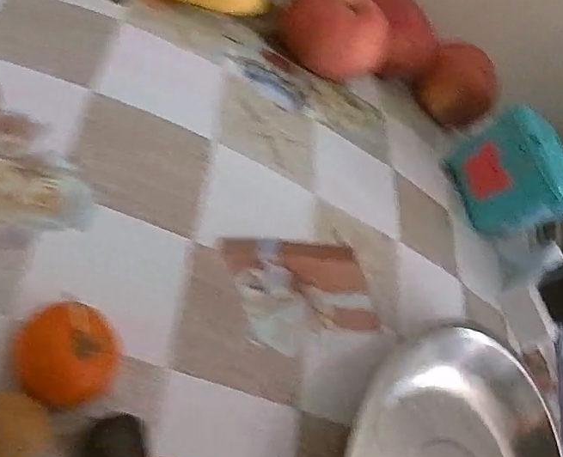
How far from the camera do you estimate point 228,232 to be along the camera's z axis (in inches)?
9.81

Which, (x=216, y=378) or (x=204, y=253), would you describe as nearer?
(x=216, y=378)

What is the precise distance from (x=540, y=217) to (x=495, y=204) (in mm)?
44

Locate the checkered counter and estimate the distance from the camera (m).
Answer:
(146, 100), 0.258 m

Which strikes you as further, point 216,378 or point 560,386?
point 560,386

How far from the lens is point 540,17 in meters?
0.448

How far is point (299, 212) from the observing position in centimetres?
28.4

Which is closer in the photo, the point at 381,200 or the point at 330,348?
the point at 330,348

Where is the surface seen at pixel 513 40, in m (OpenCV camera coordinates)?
(0.239, -0.195, 0.474)

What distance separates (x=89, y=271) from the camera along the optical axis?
7.88 inches

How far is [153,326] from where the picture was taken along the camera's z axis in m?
0.206

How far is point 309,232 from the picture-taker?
0.926ft

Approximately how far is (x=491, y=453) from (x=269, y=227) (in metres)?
0.205

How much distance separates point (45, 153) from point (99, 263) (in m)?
0.056

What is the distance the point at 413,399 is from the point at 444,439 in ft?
0.122

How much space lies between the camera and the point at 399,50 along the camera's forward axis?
1.296ft

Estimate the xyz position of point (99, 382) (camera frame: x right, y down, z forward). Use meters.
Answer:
(-0.058, 0.049, 0.158)

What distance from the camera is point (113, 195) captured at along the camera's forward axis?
222 millimetres
